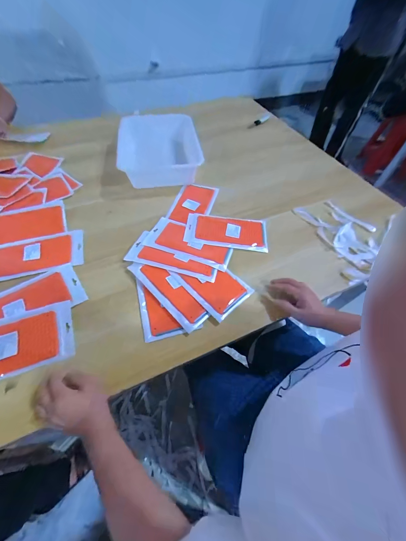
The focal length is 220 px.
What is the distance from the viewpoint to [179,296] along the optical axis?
0.511m

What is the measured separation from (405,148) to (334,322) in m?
1.426

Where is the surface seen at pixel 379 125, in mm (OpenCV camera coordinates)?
(1480, -1218, 1833)

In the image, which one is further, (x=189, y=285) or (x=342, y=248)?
(x=342, y=248)

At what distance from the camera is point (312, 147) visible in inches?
35.73

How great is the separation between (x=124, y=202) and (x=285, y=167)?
644mm

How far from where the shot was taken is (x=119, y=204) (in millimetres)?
710

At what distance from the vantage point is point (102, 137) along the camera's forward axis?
942 mm

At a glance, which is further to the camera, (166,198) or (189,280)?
(166,198)

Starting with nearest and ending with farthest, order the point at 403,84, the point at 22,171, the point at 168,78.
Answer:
1. the point at 22,171
2. the point at 403,84
3. the point at 168,78

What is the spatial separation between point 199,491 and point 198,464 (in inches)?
2.97

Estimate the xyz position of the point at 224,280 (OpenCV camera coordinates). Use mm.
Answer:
(55, 25, 551)

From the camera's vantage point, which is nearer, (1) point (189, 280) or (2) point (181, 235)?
(1) point (189, 280)

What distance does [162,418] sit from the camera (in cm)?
95.3

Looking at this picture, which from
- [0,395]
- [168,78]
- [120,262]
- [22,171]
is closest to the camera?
[0,395]

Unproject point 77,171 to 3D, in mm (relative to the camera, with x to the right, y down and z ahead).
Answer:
(-442, -347, 770)

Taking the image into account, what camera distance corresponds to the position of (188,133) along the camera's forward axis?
847mm

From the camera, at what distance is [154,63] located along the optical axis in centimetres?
194.7

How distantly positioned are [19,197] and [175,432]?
103.3 centimetres

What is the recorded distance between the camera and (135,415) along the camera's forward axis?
947 mm

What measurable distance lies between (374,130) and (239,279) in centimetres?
222.2

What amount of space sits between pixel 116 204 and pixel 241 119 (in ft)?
2.499

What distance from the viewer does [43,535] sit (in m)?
0.751
